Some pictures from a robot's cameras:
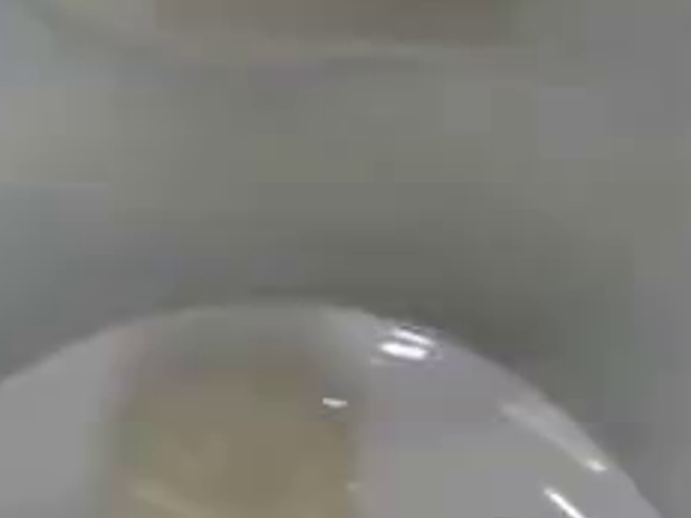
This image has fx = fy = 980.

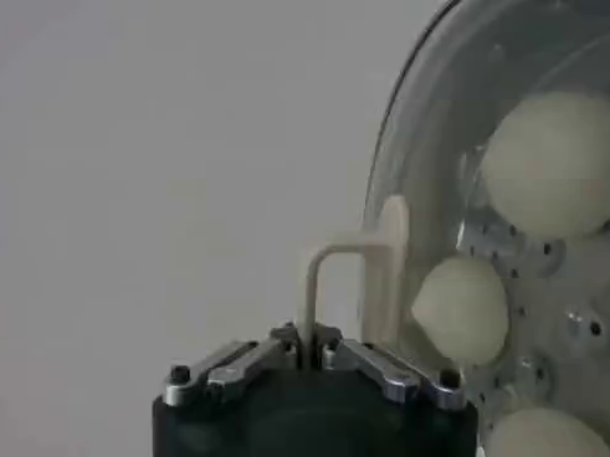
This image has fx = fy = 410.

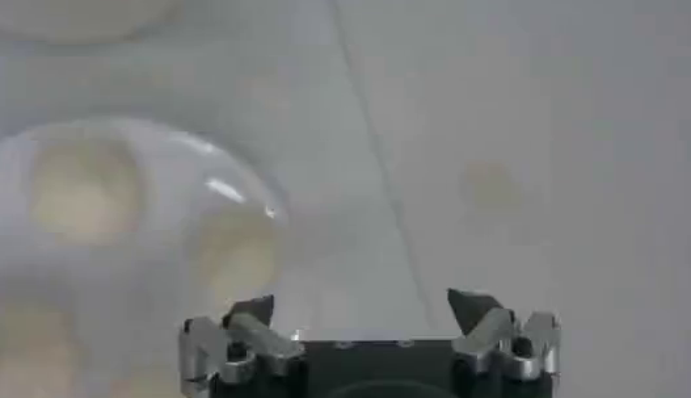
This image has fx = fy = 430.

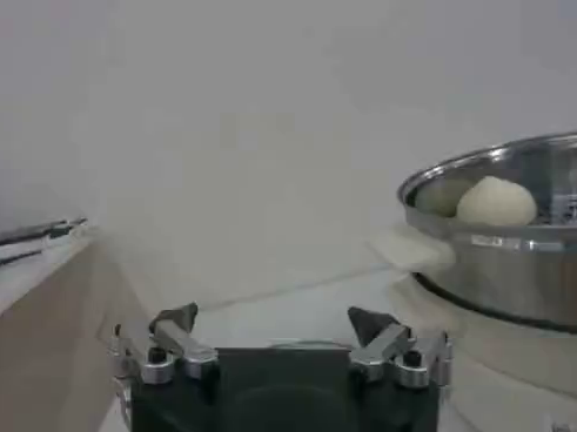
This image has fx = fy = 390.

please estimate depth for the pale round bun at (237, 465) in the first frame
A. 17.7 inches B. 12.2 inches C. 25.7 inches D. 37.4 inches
B.
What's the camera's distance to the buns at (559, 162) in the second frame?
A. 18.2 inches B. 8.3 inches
B.
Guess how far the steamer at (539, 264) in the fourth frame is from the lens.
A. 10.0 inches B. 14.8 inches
A.
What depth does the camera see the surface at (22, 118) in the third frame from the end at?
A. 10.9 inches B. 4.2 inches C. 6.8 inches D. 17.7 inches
D.
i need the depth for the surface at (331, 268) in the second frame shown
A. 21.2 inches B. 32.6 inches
A.
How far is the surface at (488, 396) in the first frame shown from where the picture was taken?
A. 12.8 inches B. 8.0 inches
A.
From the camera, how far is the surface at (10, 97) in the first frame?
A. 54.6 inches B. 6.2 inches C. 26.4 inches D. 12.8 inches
D.
